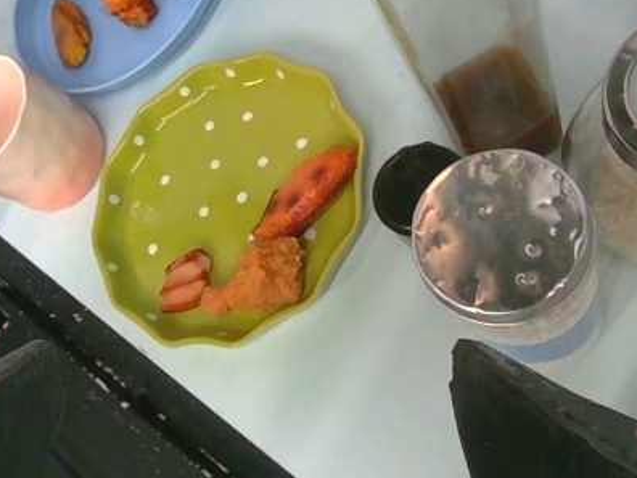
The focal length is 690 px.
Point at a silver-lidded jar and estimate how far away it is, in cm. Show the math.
Position in the image: (509, 242)
Edges: (412, 250), (596, 244)
Apparent span = sqrt((596 - 412)**2 + (250 - 244)**2) = 184 px
Physical span ~ 5.6 cm
Distance = focal length * physical span / apparent span = 690 * 5.6 / 184 = 21.0 cm
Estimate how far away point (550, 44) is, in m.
0.386
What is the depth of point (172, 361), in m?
0.449
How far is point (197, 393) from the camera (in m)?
0.435
